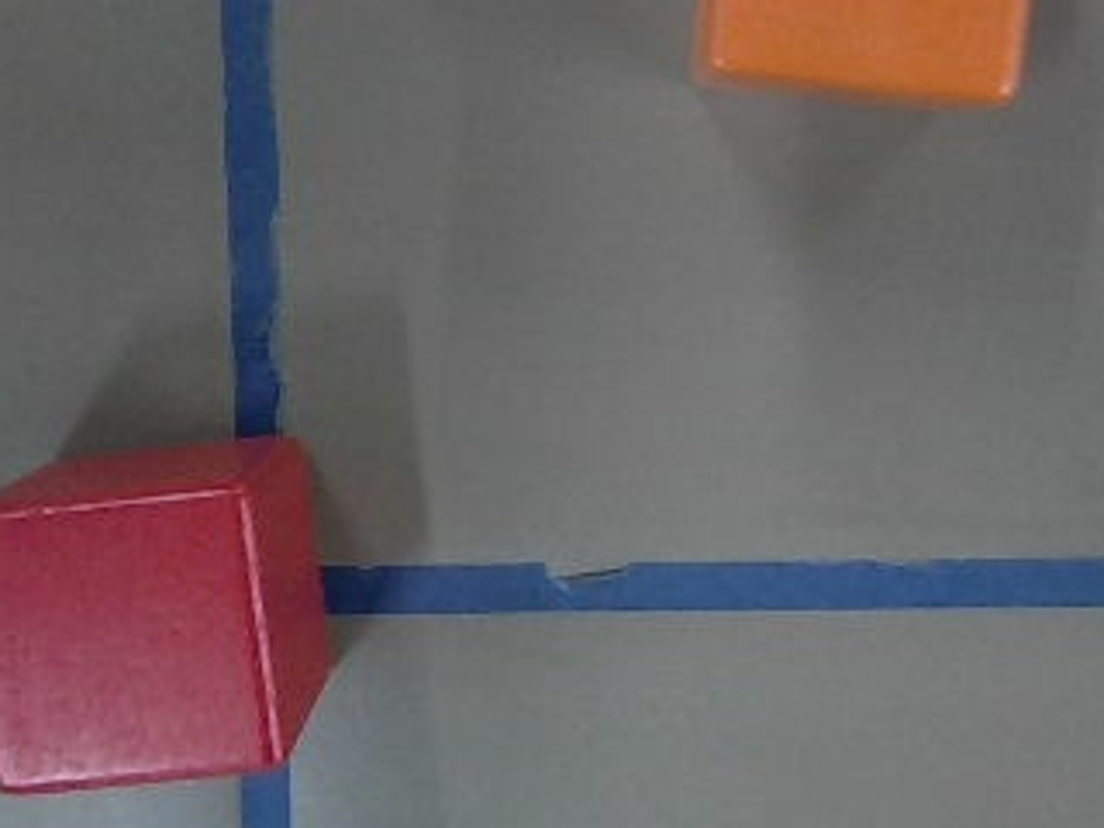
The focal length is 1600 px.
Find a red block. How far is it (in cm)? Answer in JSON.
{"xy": [143, 591], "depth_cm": 26.2}
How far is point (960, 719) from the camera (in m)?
0.317
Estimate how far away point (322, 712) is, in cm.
31.6
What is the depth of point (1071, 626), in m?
0.315
